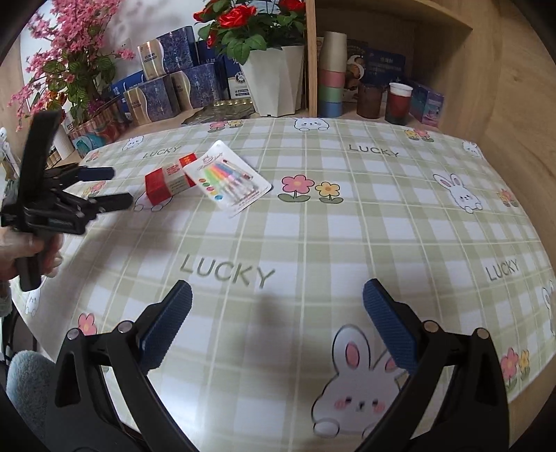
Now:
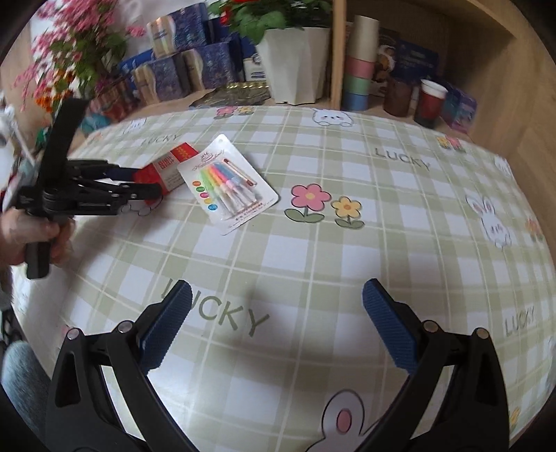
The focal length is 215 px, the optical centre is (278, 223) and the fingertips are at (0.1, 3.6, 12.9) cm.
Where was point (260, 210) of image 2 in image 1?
[258, 197]
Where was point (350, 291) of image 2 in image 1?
[338, 247]
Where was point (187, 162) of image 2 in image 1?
[191, 165]
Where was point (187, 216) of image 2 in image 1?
[196, 208]
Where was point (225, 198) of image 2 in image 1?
[229, 189]
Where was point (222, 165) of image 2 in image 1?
[222, 164]
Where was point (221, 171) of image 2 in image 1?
[222, 169]
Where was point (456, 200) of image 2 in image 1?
[423, 178]
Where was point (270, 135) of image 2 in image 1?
[260, 141]
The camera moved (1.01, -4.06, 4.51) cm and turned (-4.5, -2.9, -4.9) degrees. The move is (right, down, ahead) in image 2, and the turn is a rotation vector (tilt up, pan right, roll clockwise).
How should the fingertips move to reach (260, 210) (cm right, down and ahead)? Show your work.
In image 1: (258, 197)
Lens distortion: small
Corrected for the turn = (258, 197) rotated by (4.5, 2.9, 4.9) degrees = (272, 179)
Disparity in y = 179 - 210 = -31 px
Pixels from centre = 179 - 223 = -44 px
Depth = (focal length * move down - pixels from centre * move ahead) / disparity = (215 * (-4.06) - (-44) * 4.51) / (-31) = (-872.9 - (-198.44)) / (-31) = -674.46 / (-31) = 21.8 cm
Right of the camera = (x - centre x) * depth / focal length = (260 - 278) * 21.8 / 215 = -1.8 cm
Down from the camera = (y - centre y) * depth / focal length = (210 - 223) * 21.8 / 215 = -1.3 cm
From the fingertips = (right, down, depth) - fingertips = (-1.8, -1.3, 21.8) - (0.1, 3.6, 12.9) = (-1.9, -4.9, 8.9) cm
Is that point where the fingertips would close? no
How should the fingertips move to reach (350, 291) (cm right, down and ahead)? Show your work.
In image 1: (338, 247)
Lens distortion: too large to triangulate
Depth by eye: about 15.6 cm
Right of the camera: about 5.7 cm
Down from the camera: about 5.4 cm
From the fingertips = (right, down, depth) - fingertips = (5.7, 5.4, 15.6) - (0.1, 3.6, 12.9) = (5.6, 1.8, 2.7) cm
Is that point where the fingertips would close? no
